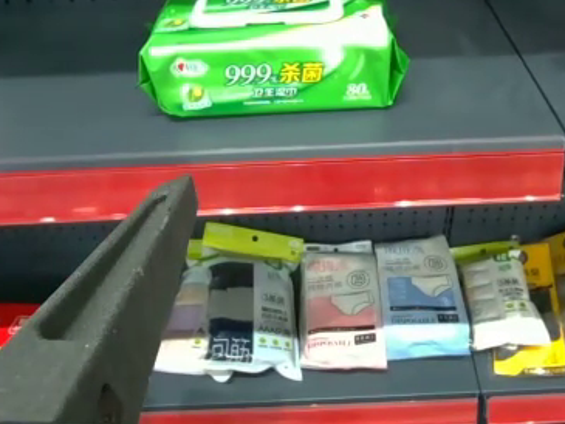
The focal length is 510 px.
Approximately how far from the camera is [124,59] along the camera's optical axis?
520 millimetres

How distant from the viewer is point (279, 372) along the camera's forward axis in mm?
705

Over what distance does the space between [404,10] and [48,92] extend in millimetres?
370

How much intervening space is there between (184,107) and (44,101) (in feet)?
0.473

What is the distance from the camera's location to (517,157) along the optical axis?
35.2cm

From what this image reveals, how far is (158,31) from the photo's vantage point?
0.386m

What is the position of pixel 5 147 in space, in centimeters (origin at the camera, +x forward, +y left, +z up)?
(42.1, 21.2, 5.0)

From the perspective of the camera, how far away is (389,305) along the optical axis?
71.7 centimetres

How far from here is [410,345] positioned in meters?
0.689

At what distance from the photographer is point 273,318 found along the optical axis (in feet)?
2.413

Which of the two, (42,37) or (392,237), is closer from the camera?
(42,37)

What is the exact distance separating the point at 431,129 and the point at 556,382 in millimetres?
488

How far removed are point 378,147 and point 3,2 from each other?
508 millimetres

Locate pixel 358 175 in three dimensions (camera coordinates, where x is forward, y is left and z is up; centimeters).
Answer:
(36.7, -5.6, 2.6)

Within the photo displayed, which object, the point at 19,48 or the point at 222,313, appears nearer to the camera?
the point at 19,48

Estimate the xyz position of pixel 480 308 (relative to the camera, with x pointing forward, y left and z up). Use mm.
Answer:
(702, -285, -140)

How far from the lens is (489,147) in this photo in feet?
1.162

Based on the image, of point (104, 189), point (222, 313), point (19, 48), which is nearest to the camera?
point (104, 189)

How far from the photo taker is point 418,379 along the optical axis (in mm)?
679

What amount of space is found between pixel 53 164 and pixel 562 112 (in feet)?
1.283

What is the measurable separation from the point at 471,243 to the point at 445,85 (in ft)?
1.475

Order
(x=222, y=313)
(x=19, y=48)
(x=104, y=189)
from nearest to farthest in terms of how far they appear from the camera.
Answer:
(x=104, y=189) < (x=19, y=48) < (x=222, y=313)
